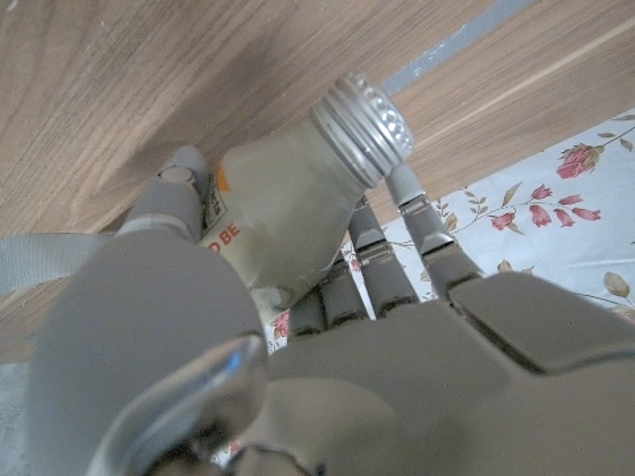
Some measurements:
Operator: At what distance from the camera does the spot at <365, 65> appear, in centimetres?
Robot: Around 21.7 cm.
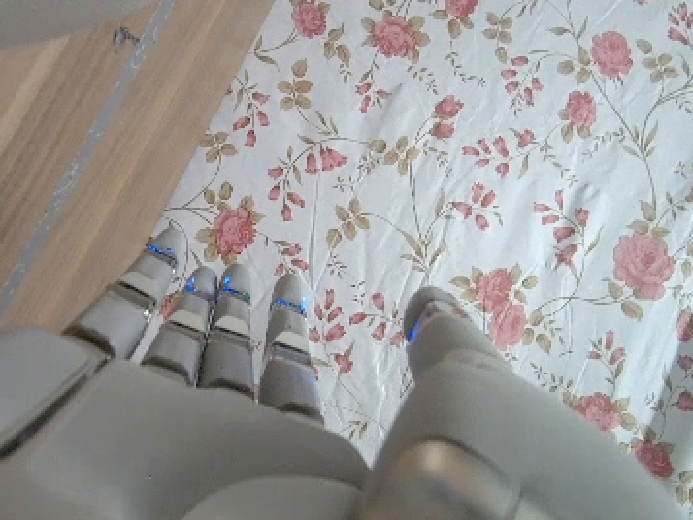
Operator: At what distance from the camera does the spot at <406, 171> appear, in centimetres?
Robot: Around 62.4 cm.
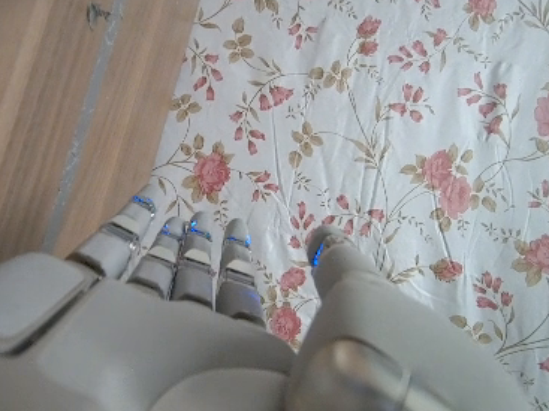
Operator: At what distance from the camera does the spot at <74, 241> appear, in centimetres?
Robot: Around 25.0 cm.
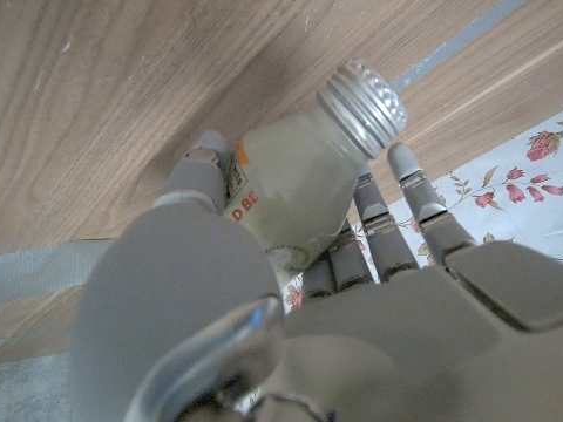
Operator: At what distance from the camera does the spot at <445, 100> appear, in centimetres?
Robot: Around 26.7 cm.
